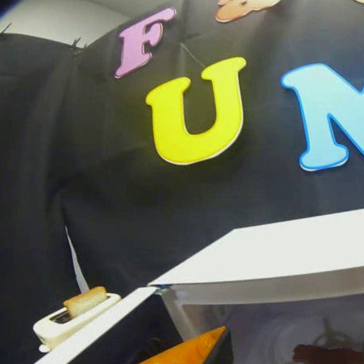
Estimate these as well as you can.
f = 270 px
### Depth check: which is nearer the camera, the spot at pixel <230, 187> or the spot at pixel <118, 91>?
spot at pixel <230, 187>

### Quick check: how far is the spot at pixel <118, 91> from the spot at pixel <141, 194>? (in centimetres) Leave out the unit.
43.1

### Is it the case that the spot at pixel <281, 211> lies farther from the camera than the spot at pixel <293, 237>? (Y/N)
Y.

